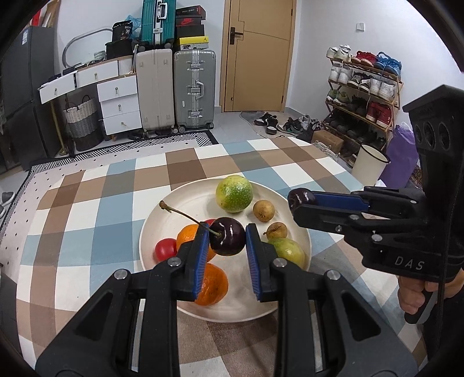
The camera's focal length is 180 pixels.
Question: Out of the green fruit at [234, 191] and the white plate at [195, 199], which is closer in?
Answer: the green fruit

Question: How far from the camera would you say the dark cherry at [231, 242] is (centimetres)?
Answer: 13.3 centimetres

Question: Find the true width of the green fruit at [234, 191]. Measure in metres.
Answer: 0.067 metres

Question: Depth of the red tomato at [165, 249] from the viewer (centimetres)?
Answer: 22.6 centimetres

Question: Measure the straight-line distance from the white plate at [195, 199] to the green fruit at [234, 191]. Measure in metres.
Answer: 0.089 metres

